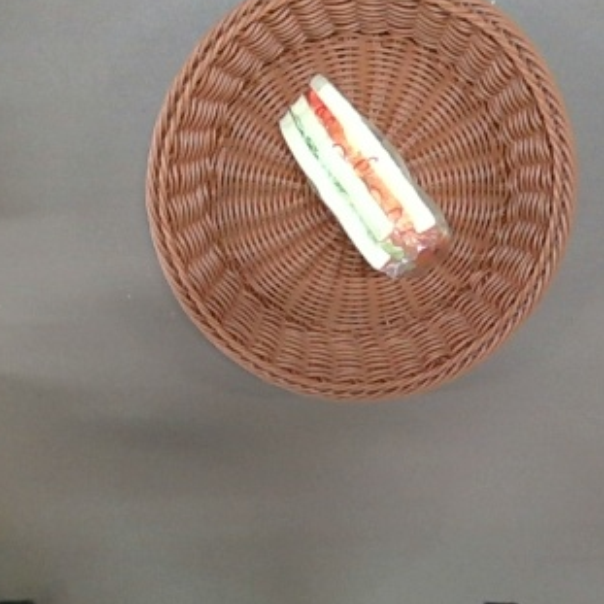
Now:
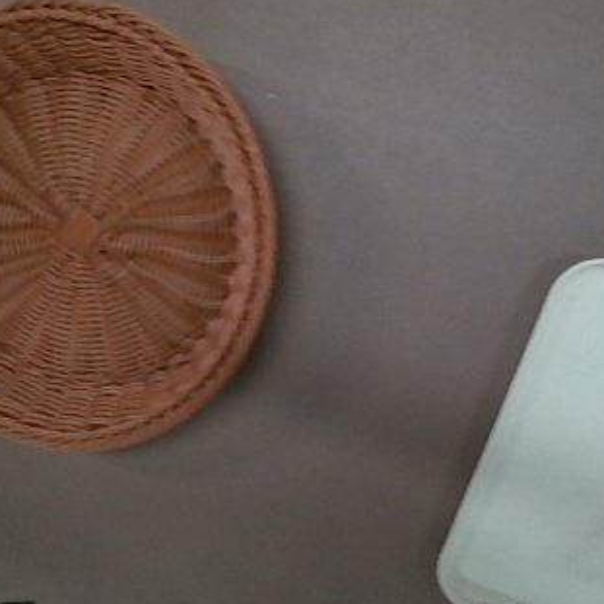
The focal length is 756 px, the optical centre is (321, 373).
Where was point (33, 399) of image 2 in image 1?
[363, 359]
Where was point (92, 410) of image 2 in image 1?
[420, 350]
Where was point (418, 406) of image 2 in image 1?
out of view
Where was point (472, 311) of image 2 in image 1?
out of view
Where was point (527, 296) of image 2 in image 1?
out of view
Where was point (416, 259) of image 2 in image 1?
out of view
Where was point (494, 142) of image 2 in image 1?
out of view
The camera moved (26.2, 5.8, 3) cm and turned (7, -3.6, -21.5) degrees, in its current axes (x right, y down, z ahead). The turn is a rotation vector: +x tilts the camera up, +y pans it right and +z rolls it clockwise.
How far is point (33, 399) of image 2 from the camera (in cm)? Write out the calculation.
Match in image 1: (363, 359)
Lens distortion: small
Without the rotation = (363, 359) rotated by (-7, 3.6, 21.5) degrees = (395, 475)
Shift in x = 395 − 33 = 362 px
Pixels from centre = 395 − 321 = 74 px
Depth = (focal length × move right − pixels from centre × move ahead) / shift = (756 × 26.2 − 74 × 3) / 362 = (19807.2 − 222) / 362 = 19585.2 / 362 = 54.1 cm
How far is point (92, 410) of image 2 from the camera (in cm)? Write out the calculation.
Match in image 1: (420, 350)
Lens distortion: small
Without the rotation = (420, 350) rotated by (-7, 3.6, 21.5) degrees = (453, 488)
Shift in x = 453 − 92 = 361 px
Pixels from centre = 453 − 321 = 132 px
Depth = (focal length × move right − pixels from centre × move ahead) / shift = (756 × 26.2 − 132 × 3) / 361 = (19807.2 − 396) / 361 = 19411.2 / 361 = 53.8 cm
